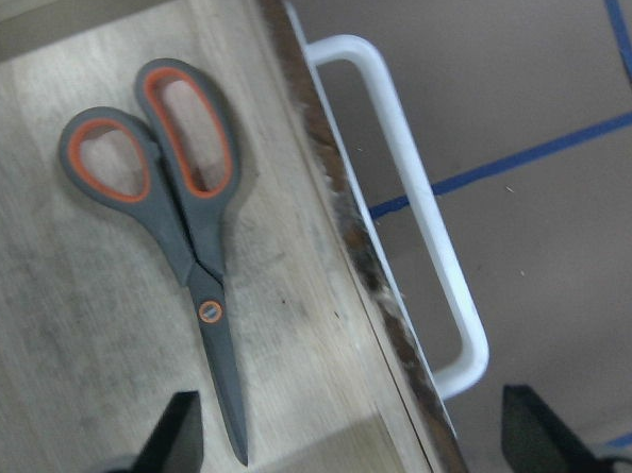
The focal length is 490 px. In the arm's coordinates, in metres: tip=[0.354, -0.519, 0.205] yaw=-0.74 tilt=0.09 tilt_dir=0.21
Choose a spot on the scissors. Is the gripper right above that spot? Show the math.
Scissors: at (173, 204)
Spot straight below the gripper: (328, 329)
Error right in the picture: about -0.071 m
Error up in the picture: about 0.065 m
Picture right, in the arm's axes = (cos(yaw), sin(yaw)) = (cos(-0.74), sin(-0.74)) = (0.738, -0.674)
Picture up, in the arm's axes = (-sin(yaw), cos(yaw)) = (0.674, 0.738)
Move = error right * picture right + error up * picture up = -0.071 * (0.738, -0.674) + 0.065 * (0.674, 0.738) = (-0.009, 0.096) m
Target = tip + move = (0.354, -0.519) + (-0.009, 0.096) = (0.345, -0.423) m
Length of the move = sqrt((-0.009)^2 + 0.096^2) = 0.096 m
Lined up (within 0.02 m)? 0.096 >= 0.02, so no
